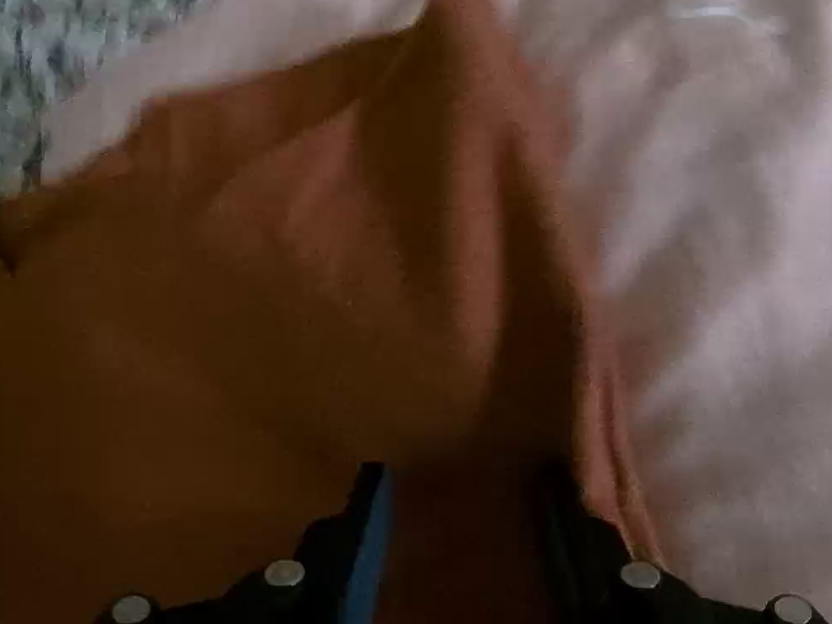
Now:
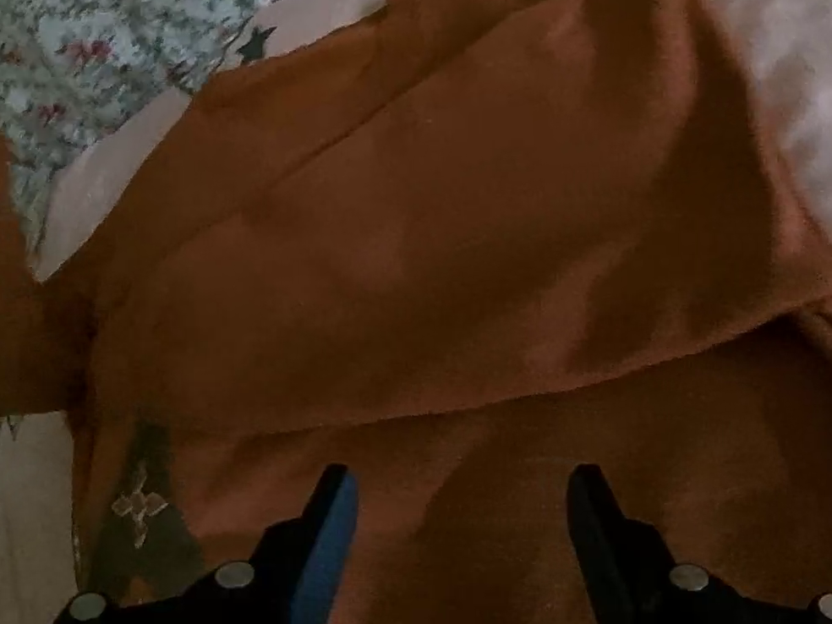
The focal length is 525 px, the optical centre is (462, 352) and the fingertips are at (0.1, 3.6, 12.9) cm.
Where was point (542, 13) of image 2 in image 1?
[303, 152]
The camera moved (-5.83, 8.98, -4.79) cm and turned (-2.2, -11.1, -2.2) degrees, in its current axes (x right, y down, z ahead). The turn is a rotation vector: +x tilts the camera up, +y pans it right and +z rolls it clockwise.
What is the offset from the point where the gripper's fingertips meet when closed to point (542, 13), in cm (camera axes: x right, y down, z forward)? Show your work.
Match in image 1: (303, 152)
Lens distortion: too large to triangulate
Estimated depth ≈ 20.2 cm
Right of the camera ≈ 3.7 cm
Down from the camera ≈ -15.6 cm
Offset = (right, down, depth) - fingertips = (3.7, -15.6, 20.2) - (0.1, 3.6, 12.9) = (3.6, -19.2, 7.3) cm
Between the fingers? no
